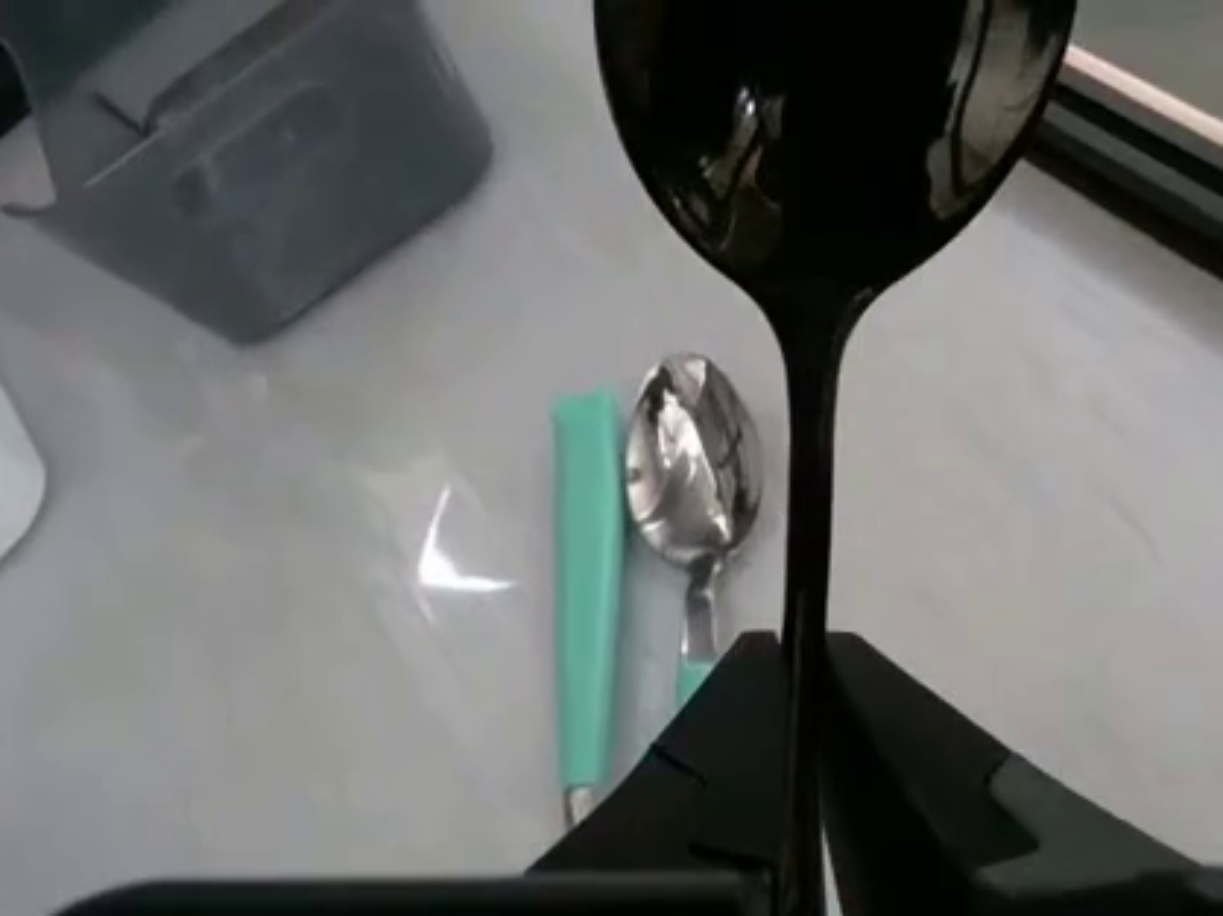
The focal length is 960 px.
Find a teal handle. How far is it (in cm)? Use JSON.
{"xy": [589, 425], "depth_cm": 27.0}
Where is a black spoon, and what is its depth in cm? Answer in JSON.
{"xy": [829, 118], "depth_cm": 8.7}
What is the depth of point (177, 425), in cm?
33.9
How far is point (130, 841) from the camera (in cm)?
27.4
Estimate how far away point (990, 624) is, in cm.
22.8
